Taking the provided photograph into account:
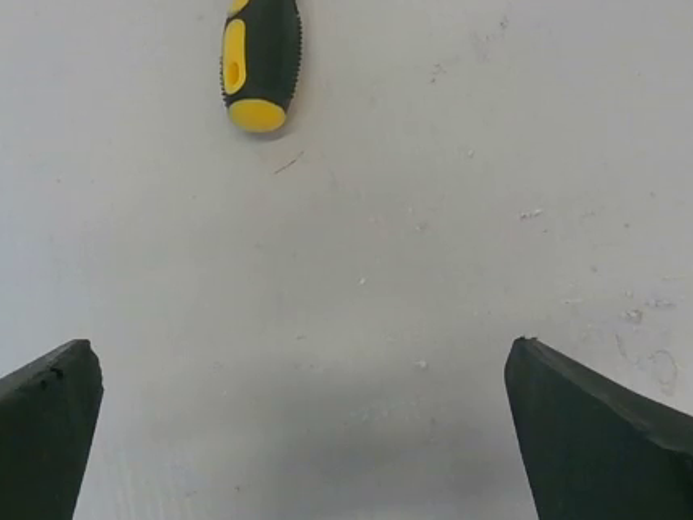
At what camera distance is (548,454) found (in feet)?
0.416

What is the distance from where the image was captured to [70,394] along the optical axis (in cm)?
12.9

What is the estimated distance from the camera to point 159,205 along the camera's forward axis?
27.0 cm

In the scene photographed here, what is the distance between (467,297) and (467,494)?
64 millimetres

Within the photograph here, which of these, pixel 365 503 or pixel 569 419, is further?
pixel 365 503

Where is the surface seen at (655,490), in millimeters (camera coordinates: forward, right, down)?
(88, 38, 29)

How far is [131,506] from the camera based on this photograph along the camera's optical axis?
240 mm

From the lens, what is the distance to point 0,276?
27.5 centimetres

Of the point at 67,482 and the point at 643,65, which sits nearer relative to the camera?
the point at 67,482

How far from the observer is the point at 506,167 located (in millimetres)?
249

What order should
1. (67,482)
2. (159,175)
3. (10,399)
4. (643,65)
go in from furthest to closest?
(159,175) → (643,65) → (67,482) → (10,399)

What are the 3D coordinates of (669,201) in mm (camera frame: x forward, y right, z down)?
(236, 107, -19)

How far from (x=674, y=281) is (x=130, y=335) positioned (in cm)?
19.0

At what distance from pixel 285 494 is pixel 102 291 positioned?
10.5 cm

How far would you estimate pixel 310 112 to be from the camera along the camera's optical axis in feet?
0.883

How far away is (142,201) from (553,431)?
196 mm

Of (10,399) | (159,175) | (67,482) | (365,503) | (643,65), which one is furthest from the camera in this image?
(159,175)

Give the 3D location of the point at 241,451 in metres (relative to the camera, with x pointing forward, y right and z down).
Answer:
(0.239, -0.037, 0.066)

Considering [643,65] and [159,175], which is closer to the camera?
[643,65]

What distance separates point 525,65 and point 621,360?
0.362 feet

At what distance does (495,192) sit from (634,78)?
6.3 centimetres

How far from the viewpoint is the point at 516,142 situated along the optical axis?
9.89 inches

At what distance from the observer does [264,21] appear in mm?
251
